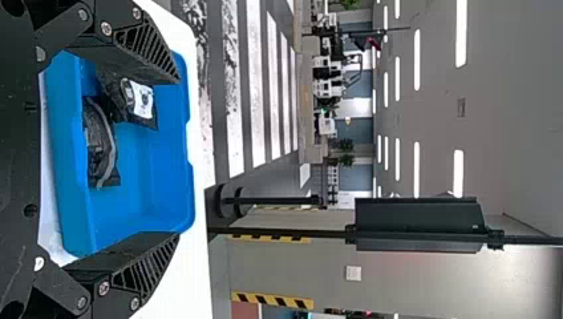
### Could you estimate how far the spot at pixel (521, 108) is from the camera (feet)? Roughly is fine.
~9 ft

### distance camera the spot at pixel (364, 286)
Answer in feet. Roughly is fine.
~8 ft

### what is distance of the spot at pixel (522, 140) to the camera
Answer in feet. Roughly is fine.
~9 ft

